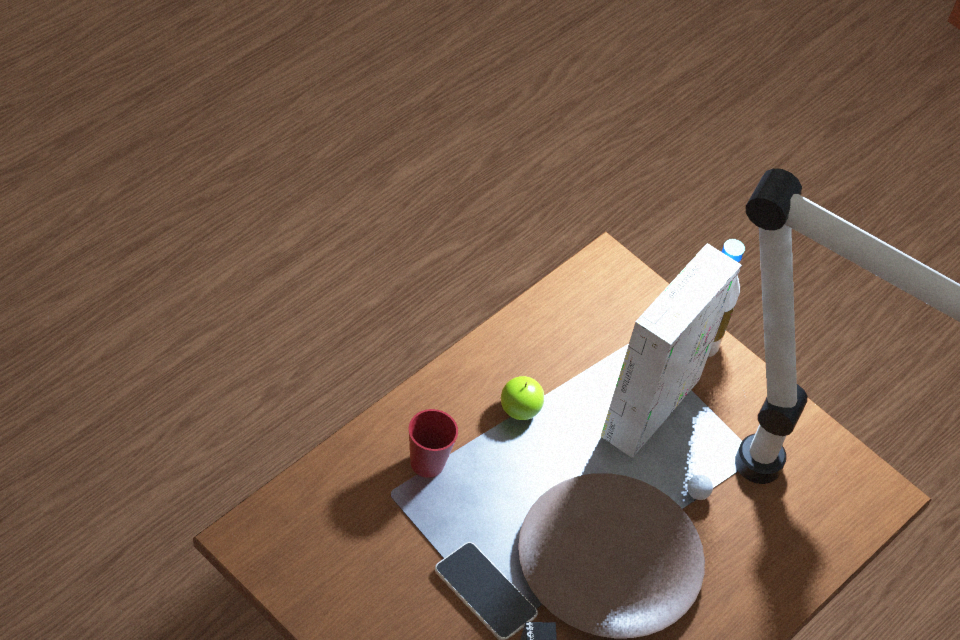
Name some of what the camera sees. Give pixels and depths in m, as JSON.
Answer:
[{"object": "plate", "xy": [611, 555], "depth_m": 2.646}, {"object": "phone", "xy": [486, 591], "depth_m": 2.584}]

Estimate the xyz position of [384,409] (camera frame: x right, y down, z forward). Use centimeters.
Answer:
(-13.8, 13.0, 275.5)

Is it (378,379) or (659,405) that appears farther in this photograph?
(378,379)

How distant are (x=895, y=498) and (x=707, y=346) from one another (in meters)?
0.354

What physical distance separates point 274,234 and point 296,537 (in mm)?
1191

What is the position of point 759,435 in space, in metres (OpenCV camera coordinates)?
(0.397, 0.164, 2.696)

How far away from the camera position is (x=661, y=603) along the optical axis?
260.2 centimetres

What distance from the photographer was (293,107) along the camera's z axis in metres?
3.903

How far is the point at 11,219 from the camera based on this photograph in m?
3.644

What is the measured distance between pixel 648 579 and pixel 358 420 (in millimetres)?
474

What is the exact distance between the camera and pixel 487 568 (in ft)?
8.548

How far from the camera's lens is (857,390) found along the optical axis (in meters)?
3.639

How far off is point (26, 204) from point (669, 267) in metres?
1.261

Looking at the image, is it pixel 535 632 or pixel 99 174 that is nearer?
pixel 535 632

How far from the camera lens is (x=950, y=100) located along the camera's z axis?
13.593 feet

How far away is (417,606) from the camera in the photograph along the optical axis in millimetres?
2570

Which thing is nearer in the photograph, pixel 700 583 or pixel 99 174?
pixel 700 583

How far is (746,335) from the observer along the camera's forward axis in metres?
3.687
